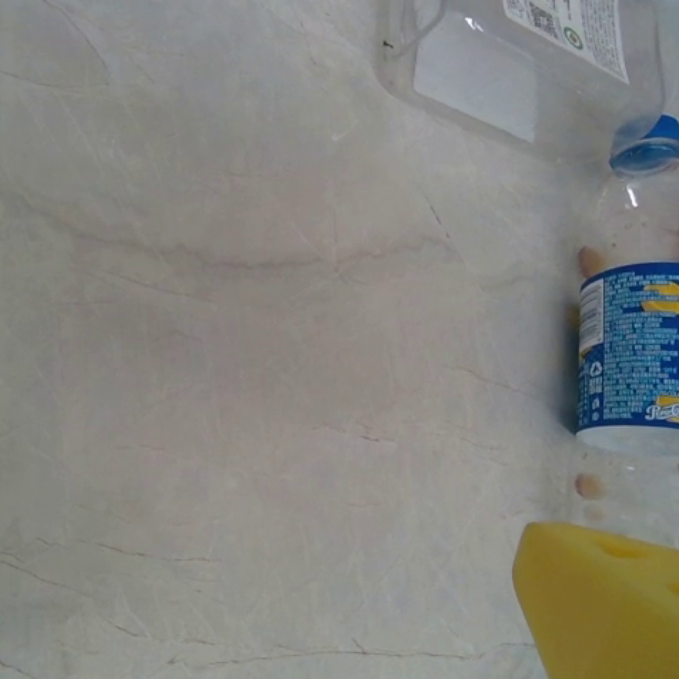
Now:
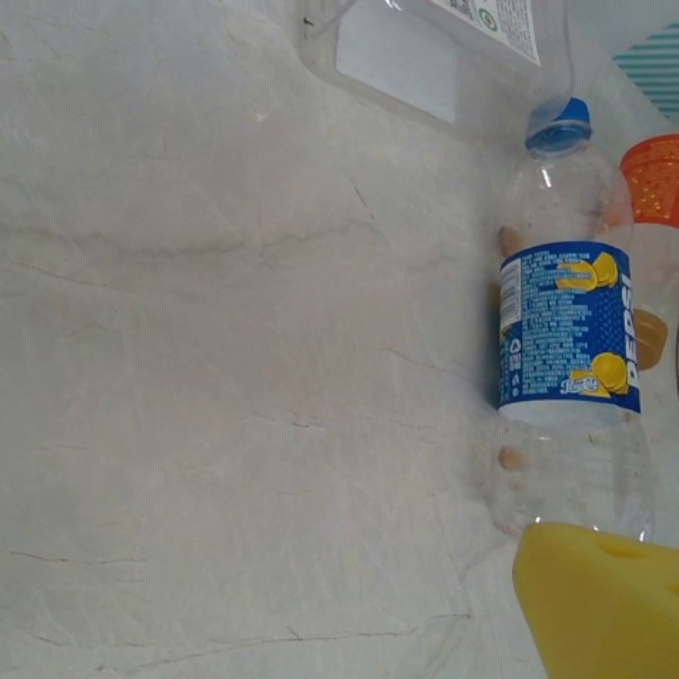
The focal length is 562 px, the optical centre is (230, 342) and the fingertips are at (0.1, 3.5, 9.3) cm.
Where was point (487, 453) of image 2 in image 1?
[563, 478]
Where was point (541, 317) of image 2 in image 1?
[625, 340]
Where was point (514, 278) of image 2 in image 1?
[595, 300]
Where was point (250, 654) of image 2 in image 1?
[315, 662]
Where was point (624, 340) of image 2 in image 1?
out of view
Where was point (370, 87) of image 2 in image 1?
[448, 107]
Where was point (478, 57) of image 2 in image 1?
[562, 76]
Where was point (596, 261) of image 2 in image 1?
out of view
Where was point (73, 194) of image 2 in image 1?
[161, 209]
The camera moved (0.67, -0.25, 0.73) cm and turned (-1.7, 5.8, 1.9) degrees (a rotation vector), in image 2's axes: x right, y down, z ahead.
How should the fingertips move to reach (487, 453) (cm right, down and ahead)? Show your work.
Same point in image 1: (563, 478)
Lens distortion: small
With the camera's turn undone = (563, 478) rotated by (1.7, -5.8, -1.9) degrees = (492, 444)
Shift in y = 444 - 453 = -9 px, too small to triangulate
Estimated depth ≈ 28.0 cm
Right of the camera = (x - centre x) * depth / focal length = (487 - 230) * 28.0 / 562 = 12.8 cm
Down from the camera = (y - centre y) * depth / focal length = (453 - 342) * 28.0 / 562 = 5.5 cm
From the fingertips = (right, down, depth) - fingertips = (12.8, 5.5, 28.0) - (0.1, 3.5, 9.3) = (12.7, 2.0, 18.7) cm
Between the fingers? no
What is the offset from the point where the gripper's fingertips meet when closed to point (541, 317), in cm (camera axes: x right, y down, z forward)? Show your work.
Same point in image 1: (625, 340)
Lens distortion: small
With the camera's turn undone = (625, 340) rotated by (1.7, -5.8, -1.9) degrees = (545, 313)
Shift in x = 545 - 541 = 4 px, too small to triangulate
Estimated depth ≈ 26.4 cm
Right of the camera ≈ 14.8 cm
Down from the camera ≈ -1.2 cm
From the fingertips = (right, down, depth) - fingertips = (14.8, -1.2, 26.4) - (0.1, 3.5, 9.3) = (14.7, -4.7, 17.1) cm
Between the fingers? no
